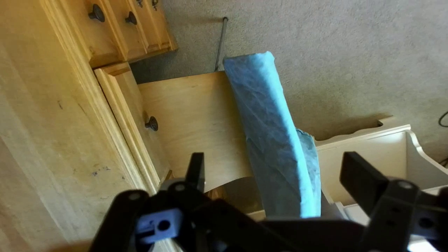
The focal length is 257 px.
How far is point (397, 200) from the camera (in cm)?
9.8
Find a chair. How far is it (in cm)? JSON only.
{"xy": [196, 118], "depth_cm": 78.6}
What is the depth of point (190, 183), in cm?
12.0
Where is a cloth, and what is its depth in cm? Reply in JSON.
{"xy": [268, 115], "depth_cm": 41.3}
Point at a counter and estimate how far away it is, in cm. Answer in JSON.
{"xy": [52, 87], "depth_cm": 39.7}
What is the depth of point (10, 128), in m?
0.42
